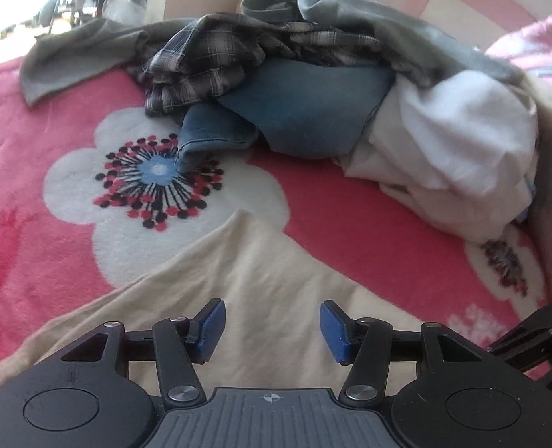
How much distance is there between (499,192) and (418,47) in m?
0.215

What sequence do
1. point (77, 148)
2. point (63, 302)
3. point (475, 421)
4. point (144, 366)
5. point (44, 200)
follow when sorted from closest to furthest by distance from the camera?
point (475, 421)
point (144, 366)
point (63, 302)
point (44, 200)
point (77, 148)

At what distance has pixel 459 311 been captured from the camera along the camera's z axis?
0.276 meters

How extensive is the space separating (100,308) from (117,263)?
0.174ft

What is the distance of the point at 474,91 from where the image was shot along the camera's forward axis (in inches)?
10.21

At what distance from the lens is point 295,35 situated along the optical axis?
0.317m

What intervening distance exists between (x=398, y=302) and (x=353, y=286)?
6.8 centimetres

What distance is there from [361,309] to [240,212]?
11.8 cm

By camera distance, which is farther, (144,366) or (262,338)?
(262,338)

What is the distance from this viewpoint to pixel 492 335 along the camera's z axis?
0.269 meters

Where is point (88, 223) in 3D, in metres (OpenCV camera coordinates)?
(-0.158, -0.002, 0.217)

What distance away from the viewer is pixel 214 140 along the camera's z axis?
29.2 centimetres

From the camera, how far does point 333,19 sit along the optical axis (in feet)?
1.072

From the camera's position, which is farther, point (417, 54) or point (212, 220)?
point (417, 54)

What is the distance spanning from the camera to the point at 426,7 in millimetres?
964

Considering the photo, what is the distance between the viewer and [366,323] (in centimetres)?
9.9

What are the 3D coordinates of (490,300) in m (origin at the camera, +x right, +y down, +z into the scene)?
(0.280, 0.097, 0.307)

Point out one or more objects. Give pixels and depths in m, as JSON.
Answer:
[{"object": "cream garment", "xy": [256, 277], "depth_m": 0.203}]
